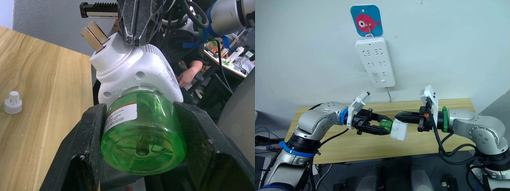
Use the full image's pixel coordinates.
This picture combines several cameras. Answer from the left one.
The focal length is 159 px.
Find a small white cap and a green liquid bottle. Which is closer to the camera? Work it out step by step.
Small white cap: at (12, 102), depth ~ 27.1 cm
Green liquid bottle: at (143, 133), depth ~ 7.2 cm
Depths: 7.2 < 27.1
Closer to the camera: green liquid bottle
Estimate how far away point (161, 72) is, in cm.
9.8
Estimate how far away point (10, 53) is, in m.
0.386
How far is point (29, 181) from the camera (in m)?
0.225
